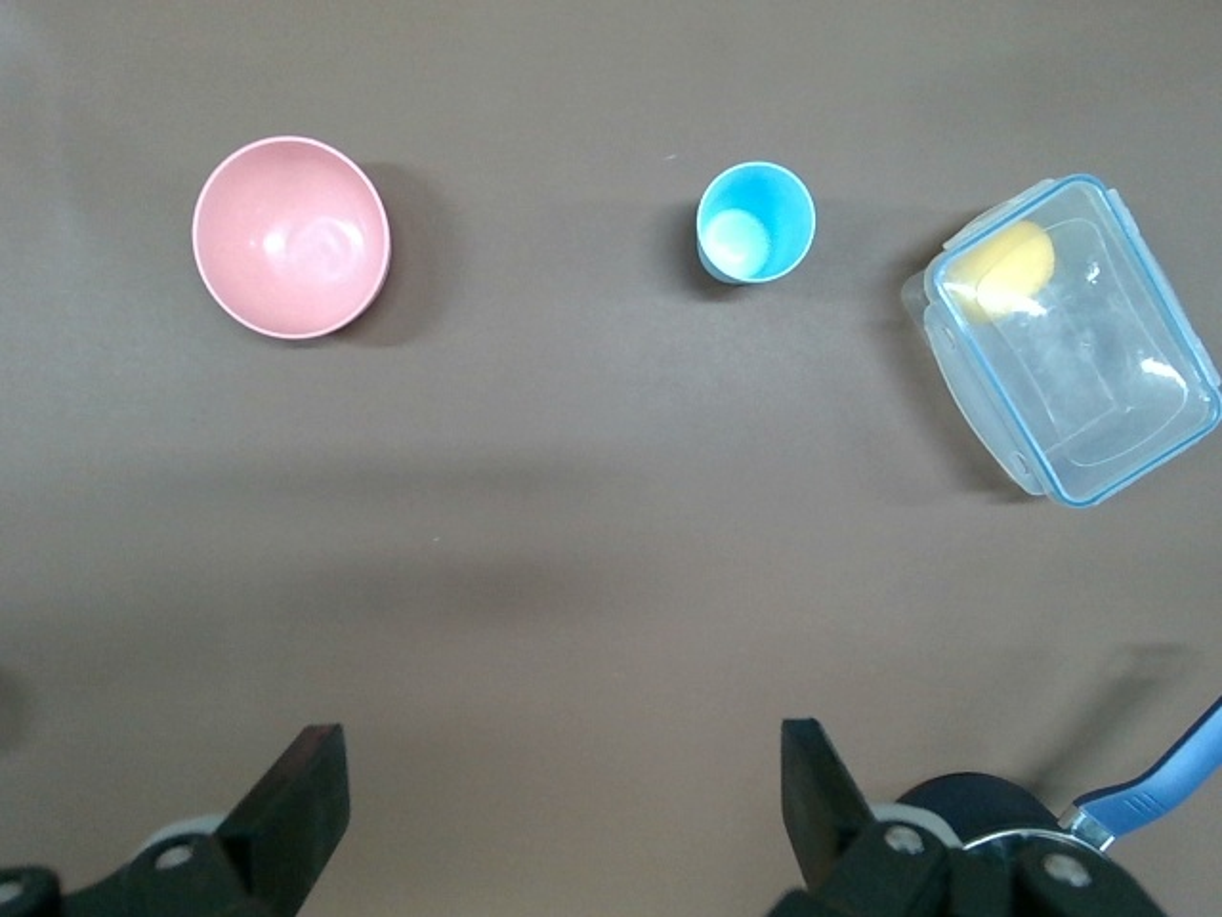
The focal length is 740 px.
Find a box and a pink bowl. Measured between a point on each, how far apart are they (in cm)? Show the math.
Box: pixel (1070, 342), depth ≈ 50.7 cm
Pink bowl: pixel (293, 235), depth ≈ 54.7 cm
Difference across the image ≈ 56.2 cm
Depth difference = 54.7 − 50.7 = 4.0 cm
Total distance = √(difference across the image² + depth difference²) = √(56.2² + 4.0²) = 56.3 cm
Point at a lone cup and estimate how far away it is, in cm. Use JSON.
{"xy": [757, 220], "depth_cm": 54.8}
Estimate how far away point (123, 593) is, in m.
0.584
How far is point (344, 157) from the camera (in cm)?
51.1
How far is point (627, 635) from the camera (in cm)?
58.7
